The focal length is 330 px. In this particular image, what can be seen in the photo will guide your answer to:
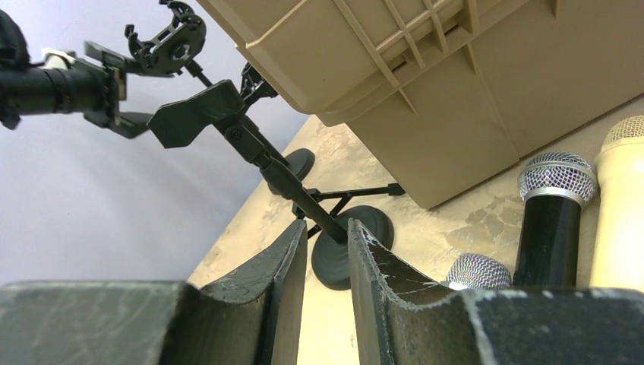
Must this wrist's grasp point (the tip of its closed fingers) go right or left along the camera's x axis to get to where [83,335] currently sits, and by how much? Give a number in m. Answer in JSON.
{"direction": "left", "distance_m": 0.022}

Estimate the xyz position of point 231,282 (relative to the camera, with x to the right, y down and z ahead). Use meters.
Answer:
(-0.023, 0.023, 0.079)

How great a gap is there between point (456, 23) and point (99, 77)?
47.3cm

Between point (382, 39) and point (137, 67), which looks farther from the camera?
point (137, 67)

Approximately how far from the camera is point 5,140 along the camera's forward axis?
0.53m

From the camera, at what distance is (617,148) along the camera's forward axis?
224 millimetres

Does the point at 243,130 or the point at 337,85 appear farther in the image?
the point at 243,130

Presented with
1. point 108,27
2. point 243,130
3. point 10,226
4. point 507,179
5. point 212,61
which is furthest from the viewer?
point 212,61

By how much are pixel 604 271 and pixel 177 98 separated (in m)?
0.72

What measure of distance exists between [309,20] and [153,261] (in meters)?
0.64

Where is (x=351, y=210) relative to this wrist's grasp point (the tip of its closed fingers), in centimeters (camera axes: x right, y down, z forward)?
(3.2, 0.4, 27.6)

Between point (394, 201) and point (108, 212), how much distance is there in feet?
1.75

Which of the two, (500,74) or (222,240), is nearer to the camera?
(500,74)

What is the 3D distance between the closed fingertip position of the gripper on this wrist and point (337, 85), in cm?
10.1

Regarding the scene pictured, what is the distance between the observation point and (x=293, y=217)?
0.54 m

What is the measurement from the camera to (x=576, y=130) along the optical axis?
305mm

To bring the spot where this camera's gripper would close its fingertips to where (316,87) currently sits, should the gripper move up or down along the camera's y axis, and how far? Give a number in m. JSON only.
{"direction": "up", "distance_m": 0.086}

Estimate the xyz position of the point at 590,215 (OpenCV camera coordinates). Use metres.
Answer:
(0.201, 0.022, 0.249)

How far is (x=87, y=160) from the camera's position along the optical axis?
1.936ft

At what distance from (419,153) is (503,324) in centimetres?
27.8

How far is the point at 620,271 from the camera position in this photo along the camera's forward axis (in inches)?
7.46

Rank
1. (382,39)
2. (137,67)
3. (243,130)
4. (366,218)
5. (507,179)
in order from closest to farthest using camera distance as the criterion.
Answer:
(382,39), (243,130), (507,179), (366,218), (137,67)

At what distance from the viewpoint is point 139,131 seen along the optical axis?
1.691 feet

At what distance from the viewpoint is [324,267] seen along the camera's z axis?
38.4 centimetres

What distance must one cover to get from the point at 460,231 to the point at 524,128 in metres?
0.11

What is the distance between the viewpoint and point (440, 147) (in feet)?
0.97

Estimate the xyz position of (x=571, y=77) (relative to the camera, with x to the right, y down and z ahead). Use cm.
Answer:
(19.8, -8.9, 26.5)
